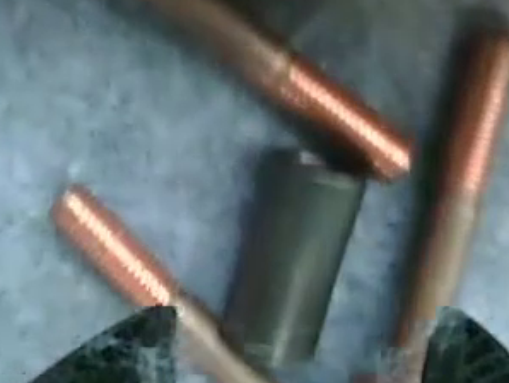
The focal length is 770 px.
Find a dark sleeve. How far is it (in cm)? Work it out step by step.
Location: (294, 253)
Opposite edges: (253, 364), (319, 157)
Size in the image = sqrt((319 - 253)^2 + (364 - 157)^2) = 217 px
Real size: about 3.8 cm
Depth = focal length * real size / size in the image = 770 * 3.8 / 217 = 13.5 cm
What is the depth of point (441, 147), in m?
0.140
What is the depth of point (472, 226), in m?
0.137
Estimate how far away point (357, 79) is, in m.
0.138
